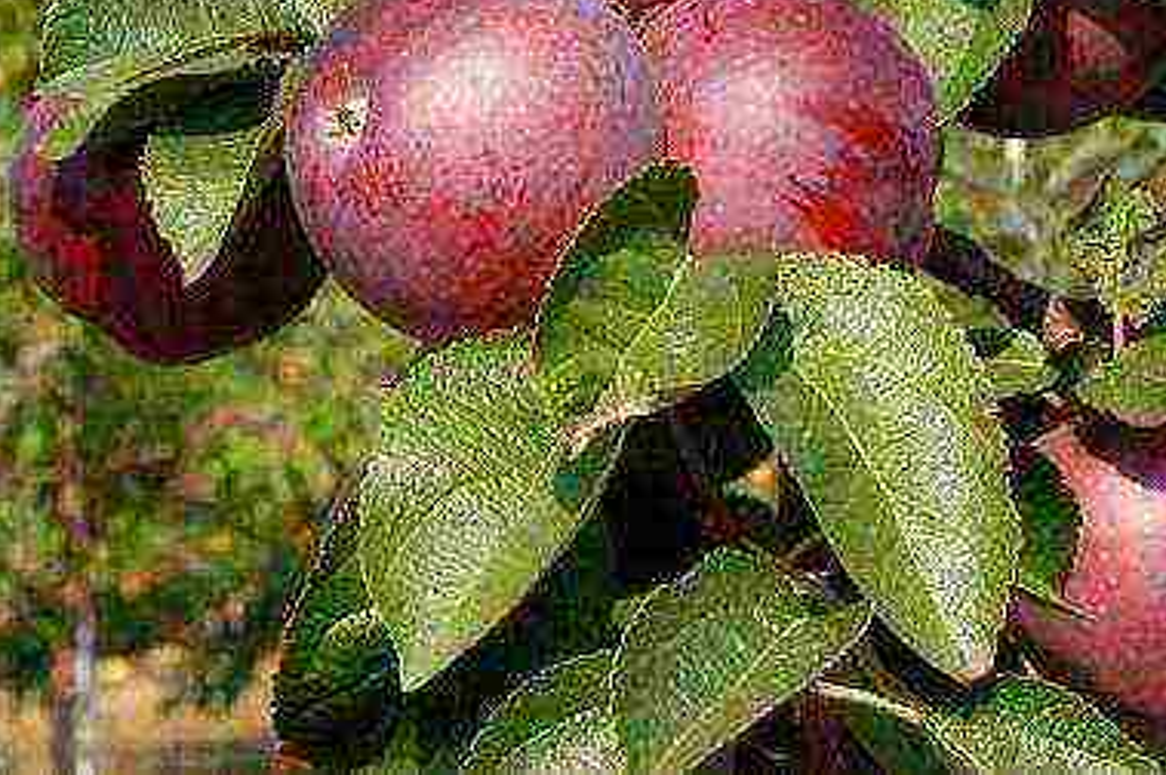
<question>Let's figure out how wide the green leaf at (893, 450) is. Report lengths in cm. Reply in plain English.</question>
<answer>4.1cm wide.</answer>
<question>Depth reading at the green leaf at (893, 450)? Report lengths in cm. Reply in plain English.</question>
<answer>71.6cm or so.</answer>
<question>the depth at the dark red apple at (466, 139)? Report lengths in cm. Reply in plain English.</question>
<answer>About 71.8cm.</answer>
